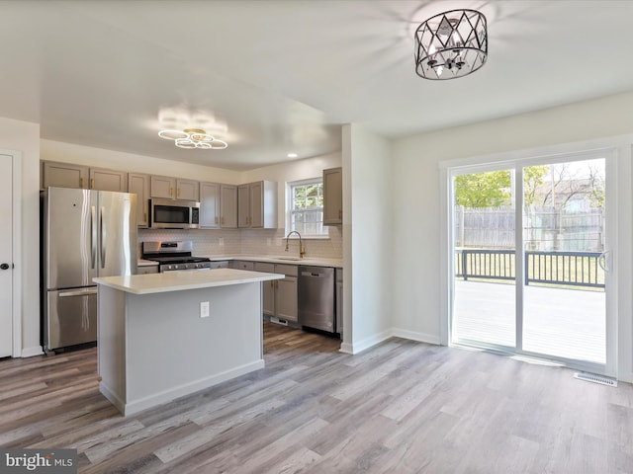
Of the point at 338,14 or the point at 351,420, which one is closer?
the point at 338,14

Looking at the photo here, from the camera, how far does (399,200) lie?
4375mm

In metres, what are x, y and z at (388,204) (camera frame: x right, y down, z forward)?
(0.88, -0.39, 4.35)

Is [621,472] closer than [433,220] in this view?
Yes

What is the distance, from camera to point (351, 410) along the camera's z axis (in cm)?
254

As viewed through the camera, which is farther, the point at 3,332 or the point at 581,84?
the point at 3,332

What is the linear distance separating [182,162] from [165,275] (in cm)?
320

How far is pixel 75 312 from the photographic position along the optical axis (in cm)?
391

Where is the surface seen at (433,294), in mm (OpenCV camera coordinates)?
(1354, 668, 4094)

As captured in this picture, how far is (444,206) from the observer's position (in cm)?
398

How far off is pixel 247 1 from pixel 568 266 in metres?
3.43

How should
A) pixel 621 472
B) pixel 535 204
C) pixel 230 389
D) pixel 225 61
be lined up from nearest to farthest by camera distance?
pixel 621 472
pixel 225 61
pixel 230 389
pixel 535 204

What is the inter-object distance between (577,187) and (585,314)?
46.3 inches

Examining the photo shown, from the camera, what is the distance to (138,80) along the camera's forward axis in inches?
108

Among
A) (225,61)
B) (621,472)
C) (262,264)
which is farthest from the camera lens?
(262,264)

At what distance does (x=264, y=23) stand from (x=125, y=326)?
2.18m

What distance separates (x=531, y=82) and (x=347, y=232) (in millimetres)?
2065

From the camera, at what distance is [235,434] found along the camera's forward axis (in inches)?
88.0

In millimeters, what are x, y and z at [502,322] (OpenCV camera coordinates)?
(1964, 901, 3732)

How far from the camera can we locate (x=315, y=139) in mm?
4449

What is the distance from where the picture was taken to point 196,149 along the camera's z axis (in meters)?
4.93

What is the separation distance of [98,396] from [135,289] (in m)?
1.15

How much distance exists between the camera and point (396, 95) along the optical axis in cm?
304
